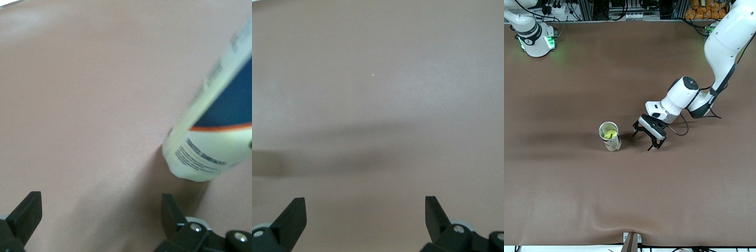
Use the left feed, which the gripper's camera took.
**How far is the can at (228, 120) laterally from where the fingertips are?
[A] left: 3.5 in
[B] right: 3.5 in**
B

